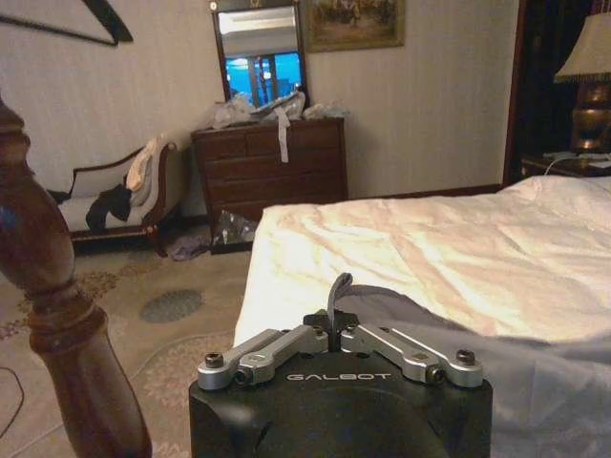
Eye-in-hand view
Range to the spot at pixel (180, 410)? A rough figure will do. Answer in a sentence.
It's roughly 1.4m from the lens.

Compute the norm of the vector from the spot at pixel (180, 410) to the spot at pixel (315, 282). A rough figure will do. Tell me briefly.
0.9m or so.

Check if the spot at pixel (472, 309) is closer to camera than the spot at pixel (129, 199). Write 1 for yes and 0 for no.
1

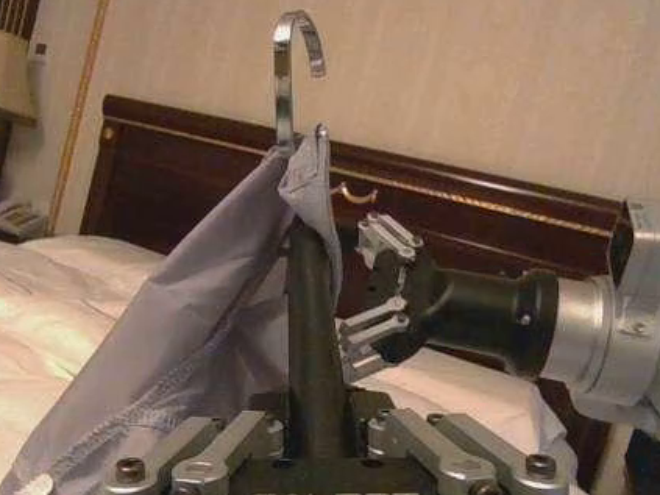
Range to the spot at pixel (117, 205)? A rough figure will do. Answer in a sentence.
It's roughly 2.3m from the lens.

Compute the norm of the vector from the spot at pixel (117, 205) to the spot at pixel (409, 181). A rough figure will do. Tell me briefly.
1.1m or so.

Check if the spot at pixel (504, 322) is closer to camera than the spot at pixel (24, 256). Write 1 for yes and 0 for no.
1

